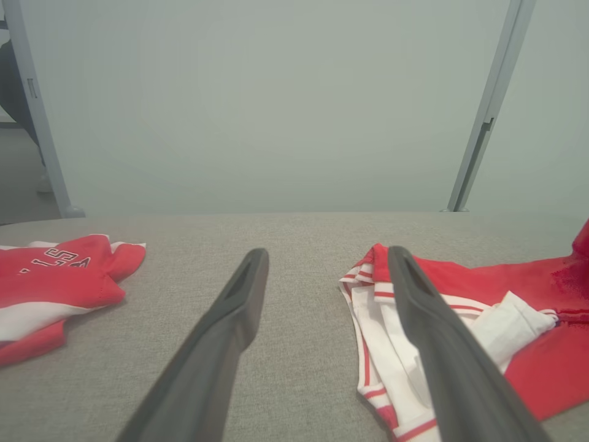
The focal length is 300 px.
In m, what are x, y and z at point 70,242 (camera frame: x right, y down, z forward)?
(-0.216, 0.022, 0.313)

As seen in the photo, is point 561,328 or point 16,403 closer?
point 16,403

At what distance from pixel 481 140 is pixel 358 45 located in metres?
0.41

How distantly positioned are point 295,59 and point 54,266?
55.2cm

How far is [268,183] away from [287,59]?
268 millimetres

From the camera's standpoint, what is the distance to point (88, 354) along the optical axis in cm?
21.8

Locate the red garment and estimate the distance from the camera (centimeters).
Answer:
(15, 288), 23.8 centimeters

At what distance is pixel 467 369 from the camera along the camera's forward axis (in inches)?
2.22

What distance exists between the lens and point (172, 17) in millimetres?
574

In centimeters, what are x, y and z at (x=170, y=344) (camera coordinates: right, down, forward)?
(-8.9, 9.0, 22.5)

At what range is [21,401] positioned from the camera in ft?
0.61

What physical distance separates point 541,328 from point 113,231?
1.449ft

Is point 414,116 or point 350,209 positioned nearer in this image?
point 414,116

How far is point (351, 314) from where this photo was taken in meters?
0.25

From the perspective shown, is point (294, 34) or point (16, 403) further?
point (294, 34)

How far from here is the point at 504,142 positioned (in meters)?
0.76

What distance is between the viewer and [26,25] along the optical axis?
55.7cm

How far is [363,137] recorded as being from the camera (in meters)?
0.71
